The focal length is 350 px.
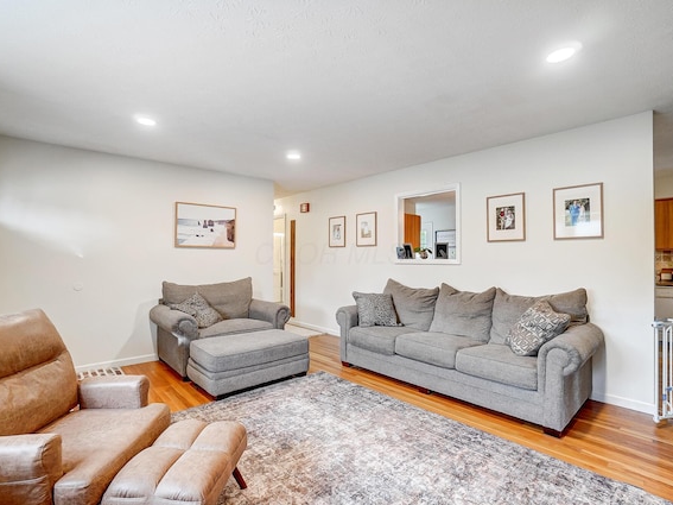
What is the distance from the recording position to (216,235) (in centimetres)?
491

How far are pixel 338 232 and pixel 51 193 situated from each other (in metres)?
3.75

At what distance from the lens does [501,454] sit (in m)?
2.31

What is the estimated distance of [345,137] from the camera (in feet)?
11.7

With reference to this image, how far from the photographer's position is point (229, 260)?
5.04 meters

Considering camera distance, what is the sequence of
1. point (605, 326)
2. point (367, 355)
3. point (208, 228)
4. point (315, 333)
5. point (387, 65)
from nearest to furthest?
point (387, 65)
point (605, 326)
point (367, 355)
point (208, 228)
point (315, 333)

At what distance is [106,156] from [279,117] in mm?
2448

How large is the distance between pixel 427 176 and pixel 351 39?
2822 mm

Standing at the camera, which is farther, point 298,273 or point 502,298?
point 298,273

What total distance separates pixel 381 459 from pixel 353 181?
4141 mm

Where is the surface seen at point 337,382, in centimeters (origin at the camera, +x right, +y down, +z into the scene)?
(1, 134, 362)

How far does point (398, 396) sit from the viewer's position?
3308mm

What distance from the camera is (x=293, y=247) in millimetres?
6723

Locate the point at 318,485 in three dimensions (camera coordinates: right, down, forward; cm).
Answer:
(-10, 132, 197)

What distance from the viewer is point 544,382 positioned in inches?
102

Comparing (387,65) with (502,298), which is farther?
(502,298)

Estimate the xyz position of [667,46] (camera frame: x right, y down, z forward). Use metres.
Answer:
(1.93, -1.19, 2.07)

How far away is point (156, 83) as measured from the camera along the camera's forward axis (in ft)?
8.07

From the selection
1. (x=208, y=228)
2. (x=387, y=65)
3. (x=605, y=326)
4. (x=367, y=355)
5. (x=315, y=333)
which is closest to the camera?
(x=387, y=65)

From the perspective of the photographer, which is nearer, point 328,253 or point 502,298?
point 502,298

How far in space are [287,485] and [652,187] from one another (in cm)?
355

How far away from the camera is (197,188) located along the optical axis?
478cm

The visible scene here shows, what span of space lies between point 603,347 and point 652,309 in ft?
1.61
